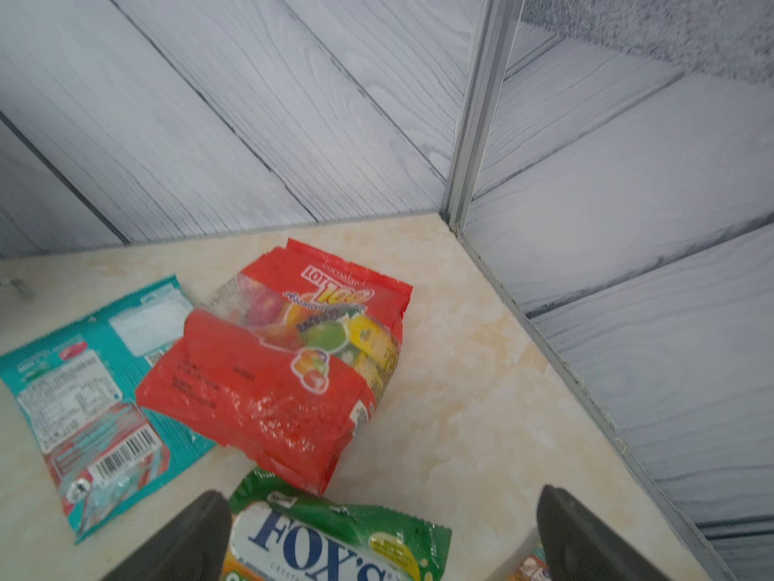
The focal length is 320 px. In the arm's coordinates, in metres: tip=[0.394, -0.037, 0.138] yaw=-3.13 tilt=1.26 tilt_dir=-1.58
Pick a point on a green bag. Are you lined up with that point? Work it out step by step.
Green bag: at (300, 537)
Going straight down, the gripper lands at: (372, 572)
Offset right in the image ≈ -0.041 m
Offset up in the image ≈ 0.014 m
Image right, in the arm's axes = (cos(yaw), sin(yaw)) = (cos(-3.13), sin(-3.13)) = (-1.000, -0.012)
Image up, in the arm's axes = (-sin(yaw), cos(yaw)) = (0.012, -1.000)
Move = offset right × image right + offset up × image up = -0.041 × (-1.000, -0.012) + 0.014 × (0.012, -1.000) = (0.041, -0.014) m
Target = tip + move = (0.394, -0.037) + (0.041, -0.014) = (0.435, -0.051) m
Length of the move = √(0.041² + (-0.014)²) = 0.043 m
Lined up (within 0.02 m)? 0.043 ≥ 0.02, so no
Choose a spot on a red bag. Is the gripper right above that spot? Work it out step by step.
Red bag: at (274, 374)
Going straight down, the gripper lands at: (372, 572)
Offset right in the image ≈ -0.063 m
Offset up in the image ≈ 0.081 m
Image right, in the arm's axes = (cos(yaw), sin(yaw)) = (cos(-3.13), sin(-3.13)) = (-1.000, -0.012)
Image up, in the arm's axes = (-sin(yaw), cos(yaw)) = (0.012, -1.000)
Move = offset right × image right + offset up × image up = -0.063 × (-1.000, -0.012) + 0.081 × (0.012, -1.000) = (0.064, -0.080) m
Target = tip + move = (0.394, -0.037) + (0.064, -0.080) = (0.458, -0.117) m
Length of the move = √(0.064² + (-0.080)²) = 0.102 m
Lined up (within 0.02 m)? 0.102 ≥ 0.02, so no
